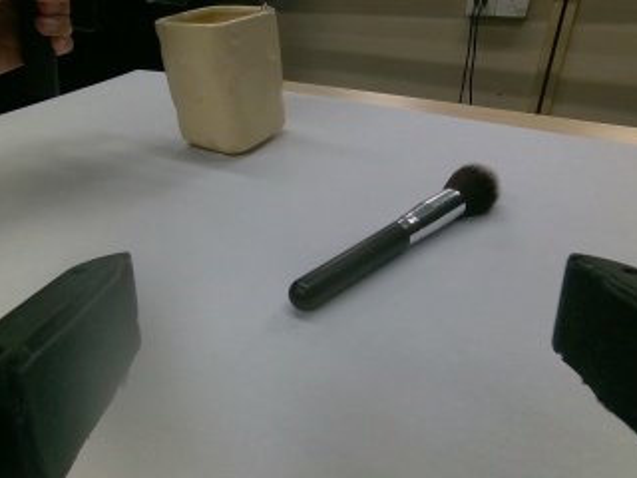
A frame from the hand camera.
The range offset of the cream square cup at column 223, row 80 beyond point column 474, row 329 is 129 millimetres.
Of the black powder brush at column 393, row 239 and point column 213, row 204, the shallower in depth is the black powder brush at column 393, row 239.
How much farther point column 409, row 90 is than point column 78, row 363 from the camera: 1485 millimetres.
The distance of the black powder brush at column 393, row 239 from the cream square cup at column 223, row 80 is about 193 millimetres.
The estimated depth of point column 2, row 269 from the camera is 263 millimetres.
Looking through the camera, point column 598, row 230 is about 269 millimetres away.
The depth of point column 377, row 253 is 241 millimetres.
